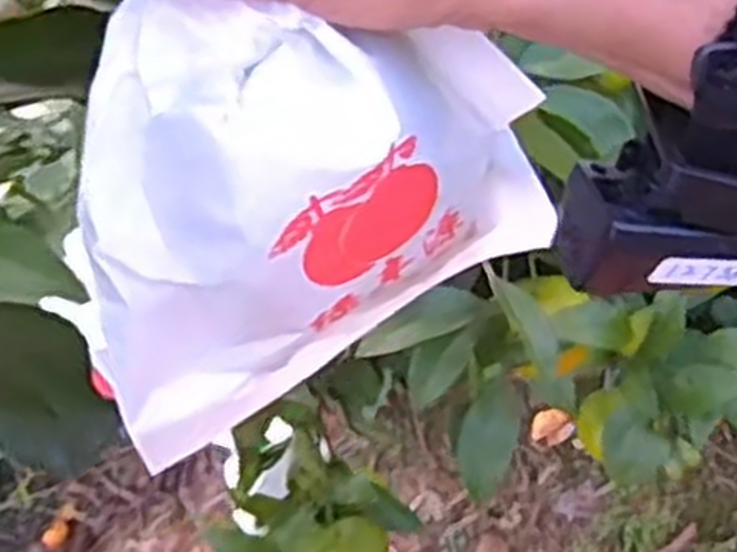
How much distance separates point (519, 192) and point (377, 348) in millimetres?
269

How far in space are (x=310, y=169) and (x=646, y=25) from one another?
88 mm

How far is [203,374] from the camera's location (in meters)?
0.333

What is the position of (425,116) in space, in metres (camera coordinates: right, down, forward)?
(0.016, -0.043, 0.290)

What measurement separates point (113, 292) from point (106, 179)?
0.102 ft

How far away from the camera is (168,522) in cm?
194.0

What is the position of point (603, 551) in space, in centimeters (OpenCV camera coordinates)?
(35.0, 40.2, 160.5)

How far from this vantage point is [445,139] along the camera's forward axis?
30.3 centimetres

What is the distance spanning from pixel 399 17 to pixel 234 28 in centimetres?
4.4

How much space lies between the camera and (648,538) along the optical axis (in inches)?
62.81

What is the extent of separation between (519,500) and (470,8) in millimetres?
1536

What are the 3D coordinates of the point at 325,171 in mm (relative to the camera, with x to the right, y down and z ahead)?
(-9, -25, 263)

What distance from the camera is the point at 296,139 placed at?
0.260m

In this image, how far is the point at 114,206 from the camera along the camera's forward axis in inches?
11.45

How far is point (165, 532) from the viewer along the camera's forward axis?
192.3 cm

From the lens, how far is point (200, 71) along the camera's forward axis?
0.903 ft

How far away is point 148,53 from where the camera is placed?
0.921ft
